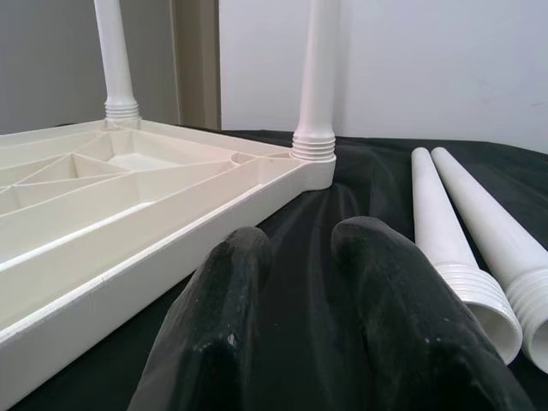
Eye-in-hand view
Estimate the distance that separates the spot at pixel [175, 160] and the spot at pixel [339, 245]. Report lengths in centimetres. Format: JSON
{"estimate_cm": 35.2}
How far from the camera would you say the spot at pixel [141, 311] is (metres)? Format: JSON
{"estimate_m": 0.178}
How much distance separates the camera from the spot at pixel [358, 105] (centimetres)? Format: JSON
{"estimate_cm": 54.7}
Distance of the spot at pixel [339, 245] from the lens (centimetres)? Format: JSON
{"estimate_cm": 9.4}
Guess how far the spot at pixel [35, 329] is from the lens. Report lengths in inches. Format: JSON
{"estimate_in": 5.0}
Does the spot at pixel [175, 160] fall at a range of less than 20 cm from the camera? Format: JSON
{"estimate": false}
